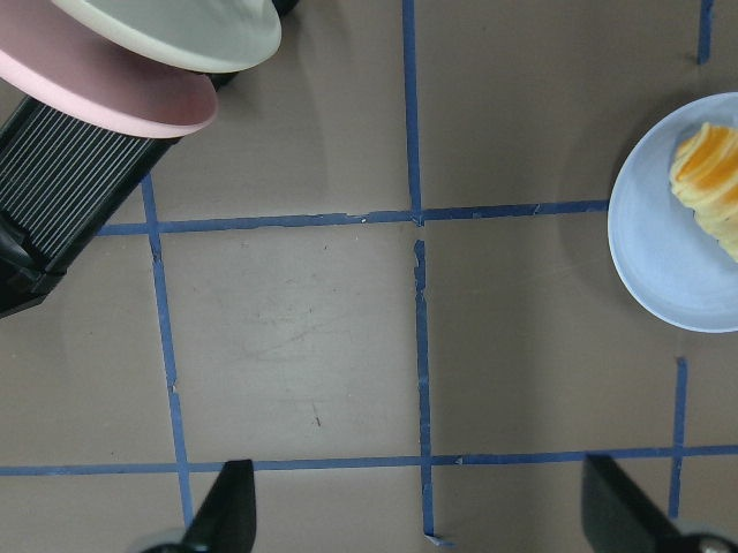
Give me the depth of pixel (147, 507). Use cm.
Roughly 54.1 centimeters from the viewpoint.
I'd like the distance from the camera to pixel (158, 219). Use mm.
Approximately 483 millimeters.
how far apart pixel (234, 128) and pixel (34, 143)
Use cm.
My estimate is 16.8 centimeters.
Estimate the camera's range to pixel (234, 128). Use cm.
Around 46.7 centimeters.
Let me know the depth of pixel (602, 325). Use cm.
About 49.2 centimeters from the camera.
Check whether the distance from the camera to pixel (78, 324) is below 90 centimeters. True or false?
True
